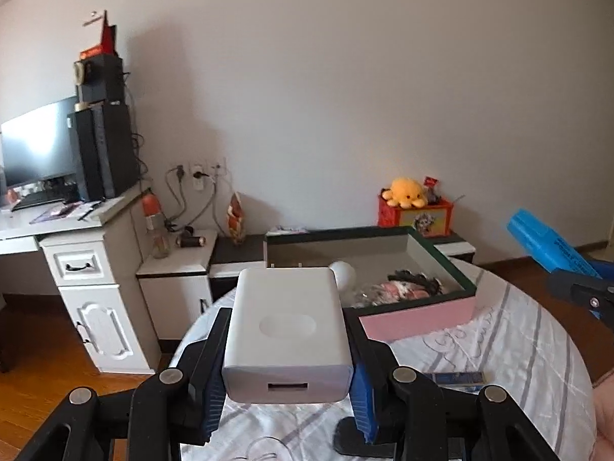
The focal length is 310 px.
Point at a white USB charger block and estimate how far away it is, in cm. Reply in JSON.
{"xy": [289, 338], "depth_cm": 9.1}
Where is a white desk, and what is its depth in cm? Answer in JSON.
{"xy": [38, 226], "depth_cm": 86.3}
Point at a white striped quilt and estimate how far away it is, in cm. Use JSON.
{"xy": [520, 359], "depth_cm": 28.6}
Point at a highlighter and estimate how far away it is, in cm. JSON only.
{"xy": [550, 247], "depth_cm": 13.8}
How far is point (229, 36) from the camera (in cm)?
116.2
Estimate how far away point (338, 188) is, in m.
1.451
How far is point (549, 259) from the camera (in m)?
0.138
